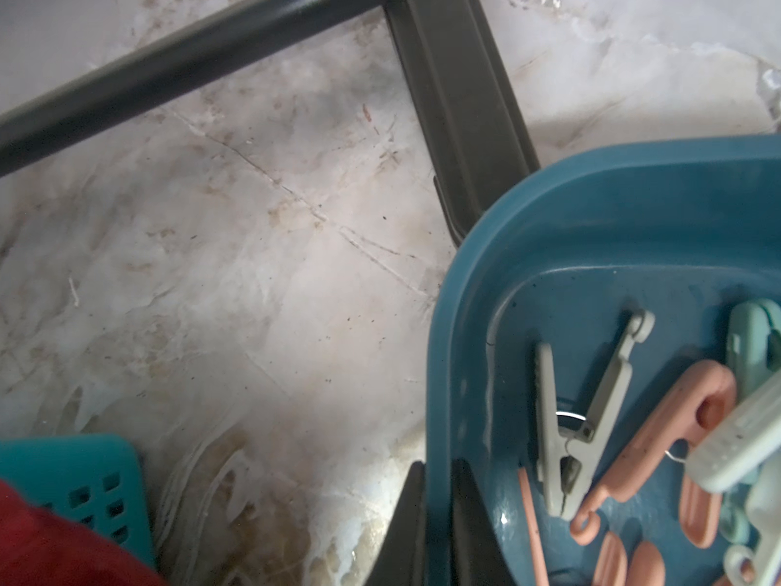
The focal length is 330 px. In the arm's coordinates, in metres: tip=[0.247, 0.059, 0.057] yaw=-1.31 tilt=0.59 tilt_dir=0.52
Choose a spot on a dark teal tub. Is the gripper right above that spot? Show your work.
Dark teal tub: pixel (682, 228)
Where the gripper would land: (441, 478)
Offset right in the image ~ 0.078 m
Offset up in the image ~ 0.072 m
Image right, in the arm's axes = (cos(yaw), sin(yaw)) = (cos(-1.31), sin(-1.31)) = (0.258, -0.966)
Image up, in the arm's axes = (-sin(yaw), cos(yaw)) = (0.966, 0.258)
Move = offset right * image right + offset up * image up = 0.078 * (0.258, -0.966) + 0.072 * (0.966, 0.258) = (0.090, -0.057) m
Goal = tip + move = (0.247, 0.059) + (0.090, -0.057) = (0.337, 0.002) m
Length of the move = sqrt(0.090**2 + (-0.057)**2) = 0.107 m
Lined up (within 0.02 m)? 0.107 >= 0.02, so no
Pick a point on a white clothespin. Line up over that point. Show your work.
White clothespin: pixel (562, 442)
Where the gripper would land: (441, 478)
Offset right in the image ~ 0.040 m
Offset up in the image ~ 0.002 m
Image right, in the arm's axes = (cos(yaw), sin(yaw)) = (cos(-1.31), sin(-1.31)) = (0.258, -0.966)
Image up, in the arm's axes = (-sin(yaw), cos(yaw)) = (0.966, 0.258)
Move = offset right * image right + offset up * image up = 0.040 * (0.258, -0.966) + 0.002 * (0.966, 0.258) = (0.012, -0.038) m
Goal = tip + move = (0.247, 0.059) + (0.012, -0.038) = (0.259, 0.021) m
Length of the move = sqrt(0.012**2 + (-0.038)**2) = 0.040 m
Lined up already (within 0.02 m)? 0.040 >= 0.02, so no
